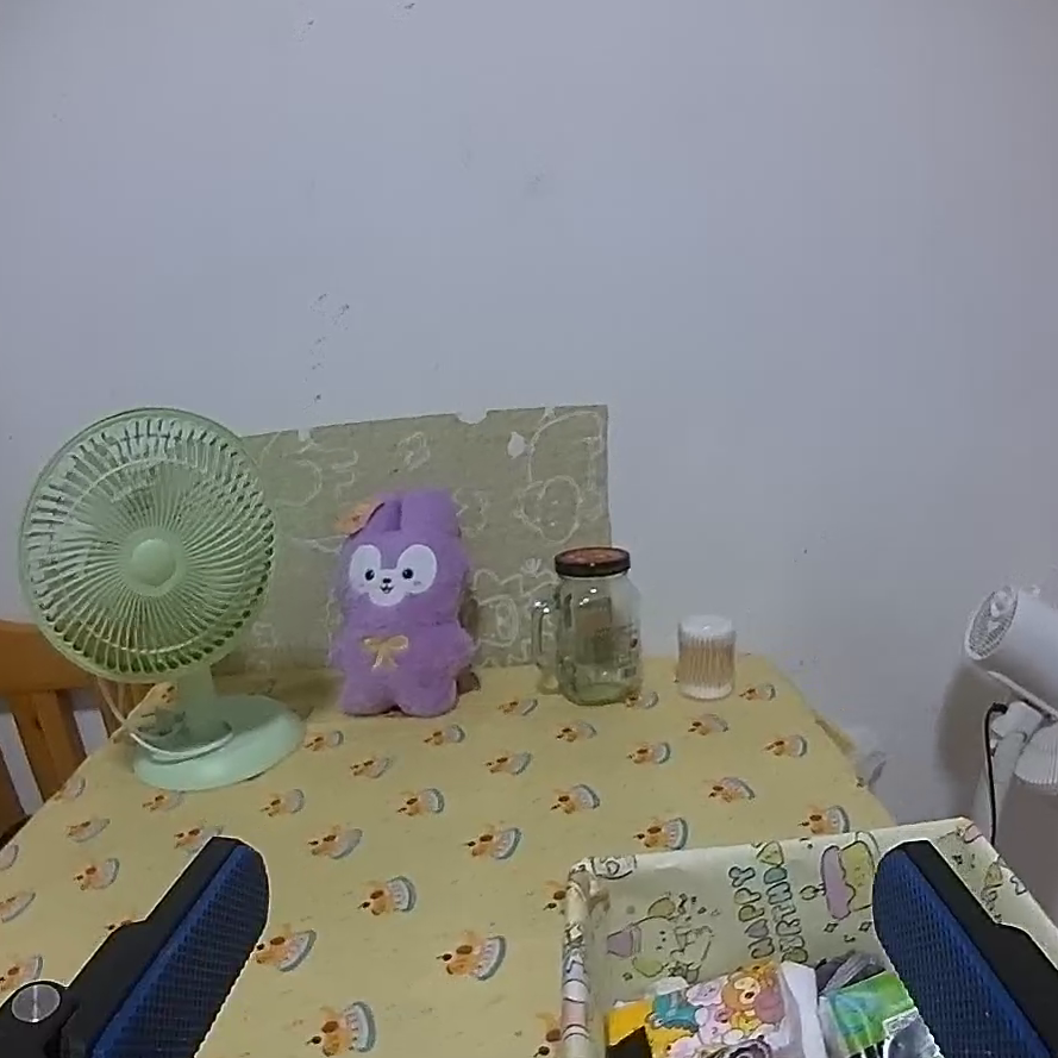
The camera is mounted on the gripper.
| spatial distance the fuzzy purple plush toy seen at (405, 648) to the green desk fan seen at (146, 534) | 27.6 cm |
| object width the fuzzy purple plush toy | 12.0 cm |
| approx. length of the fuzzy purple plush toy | 21.9 cm |
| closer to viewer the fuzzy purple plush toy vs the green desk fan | the green desk fan |
